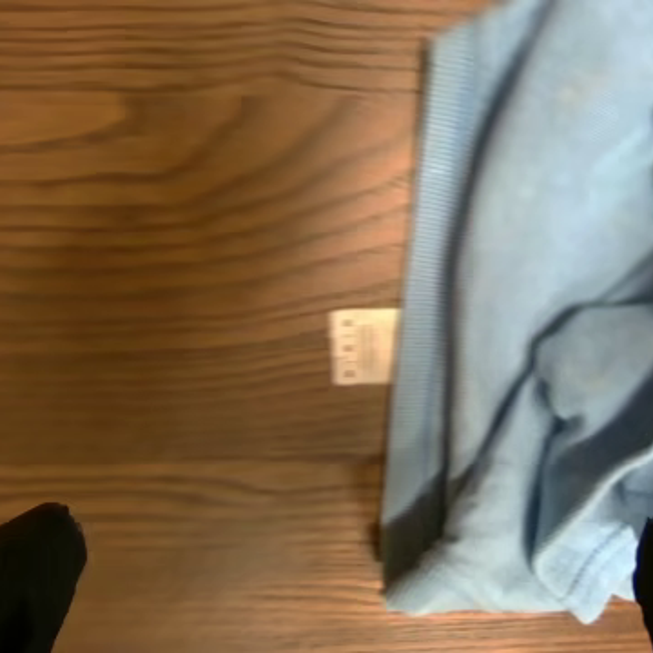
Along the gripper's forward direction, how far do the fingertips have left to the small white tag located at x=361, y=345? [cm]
10.9

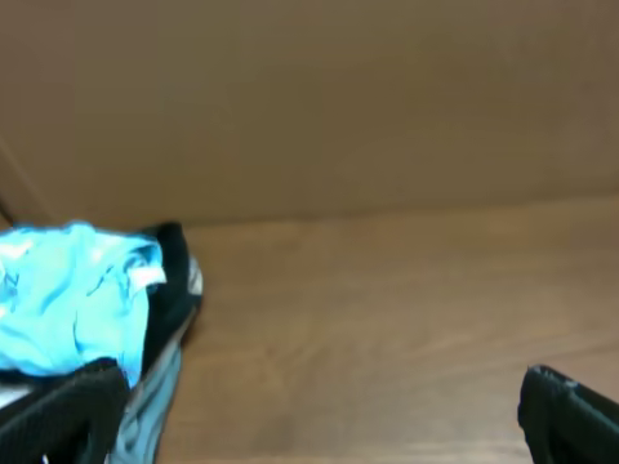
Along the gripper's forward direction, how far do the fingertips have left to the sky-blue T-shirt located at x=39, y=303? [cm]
22.3

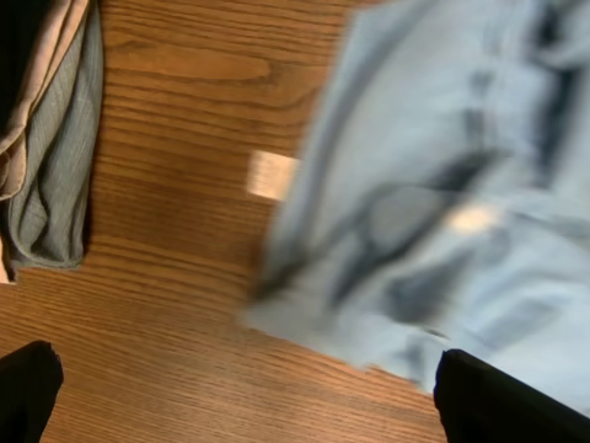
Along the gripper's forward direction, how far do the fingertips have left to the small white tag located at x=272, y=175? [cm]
15.8

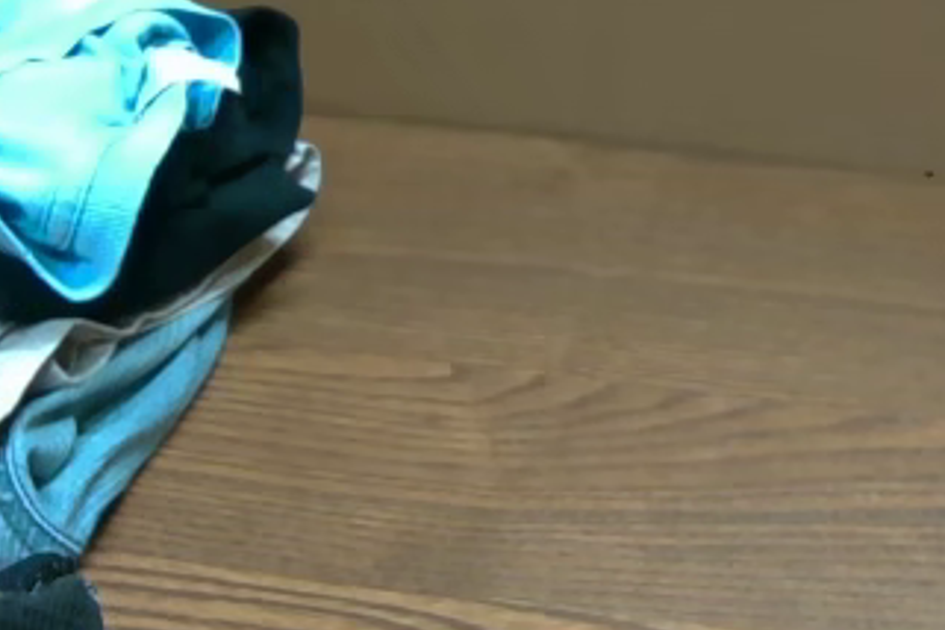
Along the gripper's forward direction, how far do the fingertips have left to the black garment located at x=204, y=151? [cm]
27.4

